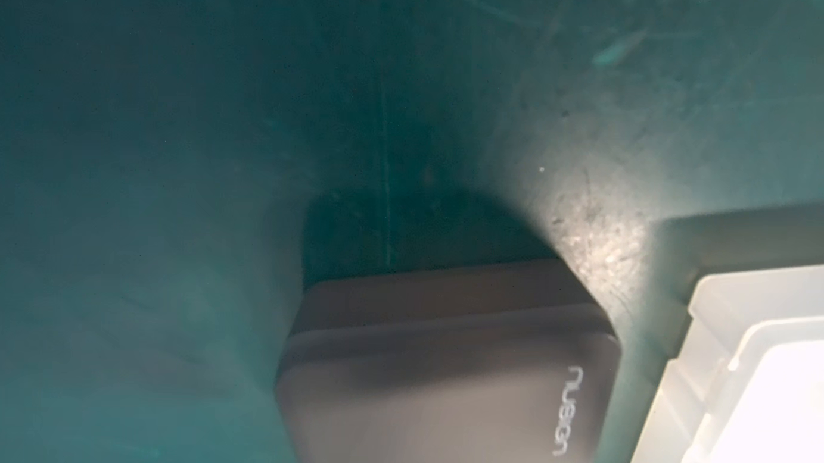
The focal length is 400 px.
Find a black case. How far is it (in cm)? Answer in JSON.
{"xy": [449, 431], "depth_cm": 8.5}
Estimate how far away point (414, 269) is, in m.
0.096
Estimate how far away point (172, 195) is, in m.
0.080
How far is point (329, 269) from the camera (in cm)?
9.3
